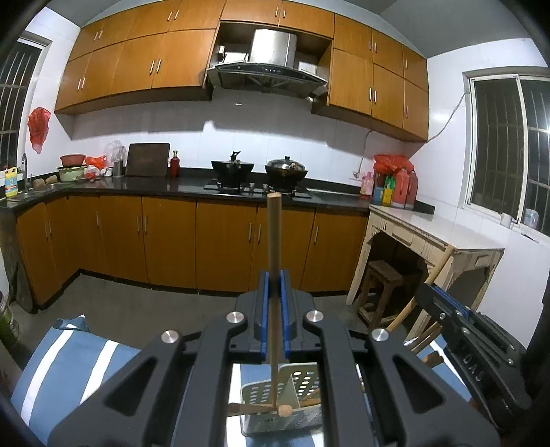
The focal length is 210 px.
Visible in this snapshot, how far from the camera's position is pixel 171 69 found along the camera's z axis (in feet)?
3.54

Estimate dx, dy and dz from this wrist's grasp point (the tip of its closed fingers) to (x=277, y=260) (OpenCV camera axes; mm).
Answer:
(2, -16, -23)

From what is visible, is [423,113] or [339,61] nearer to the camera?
[339,61]

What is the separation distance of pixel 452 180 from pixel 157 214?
2274 millimetres

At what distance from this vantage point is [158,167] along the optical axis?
5.139ft

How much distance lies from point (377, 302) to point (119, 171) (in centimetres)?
243.9

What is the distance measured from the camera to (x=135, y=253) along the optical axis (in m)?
1.25

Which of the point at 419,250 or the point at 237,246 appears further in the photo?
the point at 237,246

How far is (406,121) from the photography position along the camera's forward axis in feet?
4.75

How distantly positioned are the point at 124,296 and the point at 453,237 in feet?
6.92

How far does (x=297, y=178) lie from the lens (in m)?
1.50

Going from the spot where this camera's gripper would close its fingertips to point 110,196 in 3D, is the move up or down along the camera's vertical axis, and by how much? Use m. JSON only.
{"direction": "up", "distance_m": 0.219}

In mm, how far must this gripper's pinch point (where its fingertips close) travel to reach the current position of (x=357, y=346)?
72

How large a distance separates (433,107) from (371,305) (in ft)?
6.32

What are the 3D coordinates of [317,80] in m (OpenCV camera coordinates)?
(0.302, -1.001, 1.200)

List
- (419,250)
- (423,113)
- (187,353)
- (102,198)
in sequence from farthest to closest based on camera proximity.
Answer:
(423,113) > (102,198) > (419,250) > (187,353)

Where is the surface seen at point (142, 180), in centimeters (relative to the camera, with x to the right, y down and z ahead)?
(-105.3, -35.1, 141.7)

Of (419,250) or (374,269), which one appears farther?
(374,269)

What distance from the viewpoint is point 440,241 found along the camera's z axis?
28.68 inches

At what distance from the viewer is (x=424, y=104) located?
141.2 centimetres

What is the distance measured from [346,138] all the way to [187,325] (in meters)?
2.00

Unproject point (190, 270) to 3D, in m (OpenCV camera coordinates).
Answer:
(-0.580, 0.324, 1.362)

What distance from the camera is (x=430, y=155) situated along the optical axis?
1528mm

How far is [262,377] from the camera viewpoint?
0.32m

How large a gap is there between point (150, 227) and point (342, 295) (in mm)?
1559

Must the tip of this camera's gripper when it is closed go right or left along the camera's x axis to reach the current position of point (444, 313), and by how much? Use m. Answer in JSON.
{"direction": "right", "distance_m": 0.123}

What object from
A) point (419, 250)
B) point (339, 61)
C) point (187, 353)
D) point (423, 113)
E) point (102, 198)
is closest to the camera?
point (187, 353)
